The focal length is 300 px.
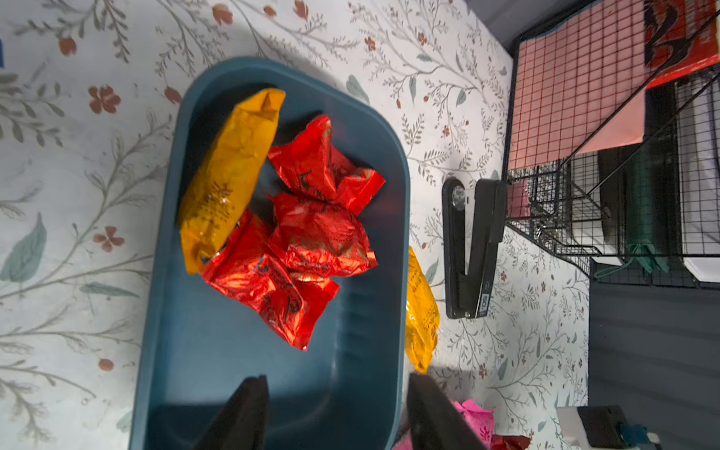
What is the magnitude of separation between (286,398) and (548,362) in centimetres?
47.5

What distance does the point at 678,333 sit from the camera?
599 millimetres

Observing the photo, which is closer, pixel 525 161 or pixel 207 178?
pixel 207 178

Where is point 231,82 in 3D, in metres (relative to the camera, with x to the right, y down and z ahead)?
(-0.074, -0.076, 0.164)

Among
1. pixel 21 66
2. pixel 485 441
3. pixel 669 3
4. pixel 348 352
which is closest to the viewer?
pixel 21 66

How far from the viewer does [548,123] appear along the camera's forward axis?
0.438 m

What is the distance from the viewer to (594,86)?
409mm

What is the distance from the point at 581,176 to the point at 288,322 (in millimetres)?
601

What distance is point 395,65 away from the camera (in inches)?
13.15

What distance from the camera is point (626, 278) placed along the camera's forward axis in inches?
25.78

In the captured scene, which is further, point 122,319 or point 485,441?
point 485,441

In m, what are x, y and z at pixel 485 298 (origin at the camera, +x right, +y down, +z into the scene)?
(0.136, 0.075, 0.346)

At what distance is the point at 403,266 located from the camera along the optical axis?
22.6 cm

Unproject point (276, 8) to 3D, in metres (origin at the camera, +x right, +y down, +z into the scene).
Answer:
(-0.072, -0.172, 0.246)

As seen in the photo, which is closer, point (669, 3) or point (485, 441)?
point (485, 441)

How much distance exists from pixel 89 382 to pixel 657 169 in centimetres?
73.0

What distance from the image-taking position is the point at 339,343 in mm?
255

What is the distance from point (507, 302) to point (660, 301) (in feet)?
1.307

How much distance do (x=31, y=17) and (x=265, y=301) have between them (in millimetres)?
204

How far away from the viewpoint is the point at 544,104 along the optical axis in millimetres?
452

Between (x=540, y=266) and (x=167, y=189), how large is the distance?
1.837 feet

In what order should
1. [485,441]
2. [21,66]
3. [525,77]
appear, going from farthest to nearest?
[525,77] → [485,441] → [21,66]

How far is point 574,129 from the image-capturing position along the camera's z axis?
1.346 ft
